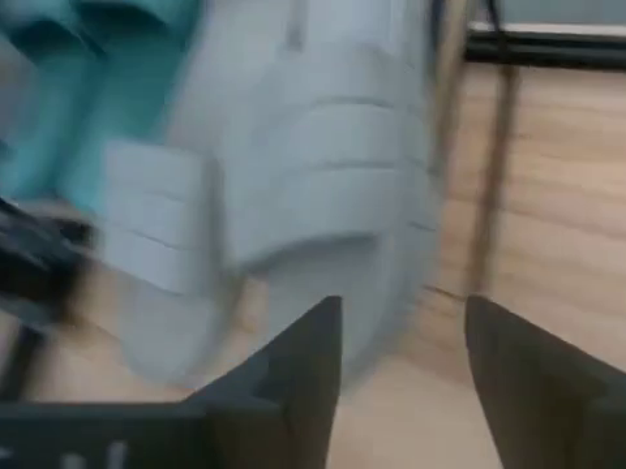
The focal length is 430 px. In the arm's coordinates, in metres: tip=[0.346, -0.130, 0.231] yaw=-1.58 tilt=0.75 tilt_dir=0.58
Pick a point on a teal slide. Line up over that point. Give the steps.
Teal slide: pixel (140, 30)
Spot straight below the gripper: (532, 329)
Gap right in the picture: about -0.229 m
Gap up in the picture: about 0.211 m
Picture right, in the arm's axes = (cos(yaw), sin(yaw)) = (cos(-1.58), sin(-1.58)) = (-0.009, -1.000)
Picture up, in the arm's axes = (-sin(yaw), cos(yaw)) = (1.000, -0.009)
Move = gap right * picture right + gap up * picture up = -0.229 * (-0.009, -1.000) + 0.211 * (1.000, -0.009) = (0.213, 0.227) m
Goal = tip + move = (0.346, -0.130) + (0.213, 0.227) = (0.559, 0.097) m
Distance to move = sqrt(0.213^2 + 0.227^2) = 0.311 m
Lined up already (within 0.02 m)? 0.311 >= 0.02, so no
